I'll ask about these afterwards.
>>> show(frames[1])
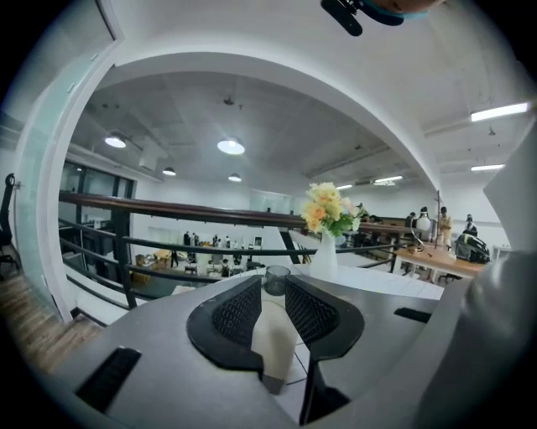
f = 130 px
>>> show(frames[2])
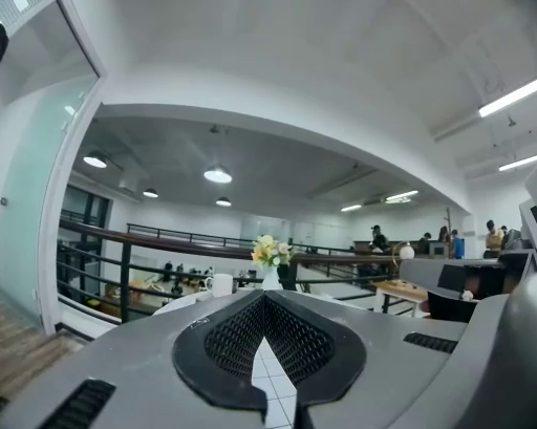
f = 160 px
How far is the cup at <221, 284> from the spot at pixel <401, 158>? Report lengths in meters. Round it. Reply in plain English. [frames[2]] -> From the cup at <221, 284> to the spot at pixel <401, 158> it is 2.6 m.
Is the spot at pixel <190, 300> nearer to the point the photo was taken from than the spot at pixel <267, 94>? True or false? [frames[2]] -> True
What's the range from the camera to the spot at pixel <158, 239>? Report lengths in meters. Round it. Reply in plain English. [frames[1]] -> Seen from the camera, the spot at pixel <158, 239> lies at a depth of 4.6 m.
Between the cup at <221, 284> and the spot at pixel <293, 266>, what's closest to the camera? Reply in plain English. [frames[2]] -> Comparing the cup at <221, 284> with the spot at pixel <293, 266>, the nearer to the camera is the cup at <221, 284>.
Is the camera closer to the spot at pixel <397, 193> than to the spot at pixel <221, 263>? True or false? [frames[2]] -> True
